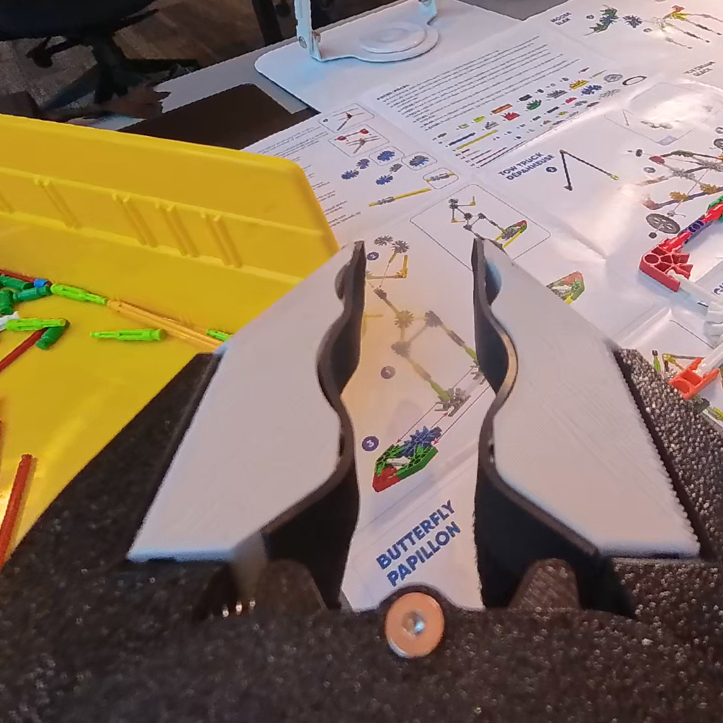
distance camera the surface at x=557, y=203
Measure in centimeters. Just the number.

27.8

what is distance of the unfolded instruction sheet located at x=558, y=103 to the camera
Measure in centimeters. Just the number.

34.2

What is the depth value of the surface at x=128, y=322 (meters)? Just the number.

0.282

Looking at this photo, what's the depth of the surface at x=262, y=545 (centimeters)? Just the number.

6.9

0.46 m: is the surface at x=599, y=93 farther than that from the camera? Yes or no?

No.

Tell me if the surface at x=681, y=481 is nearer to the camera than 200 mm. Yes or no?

Yes.

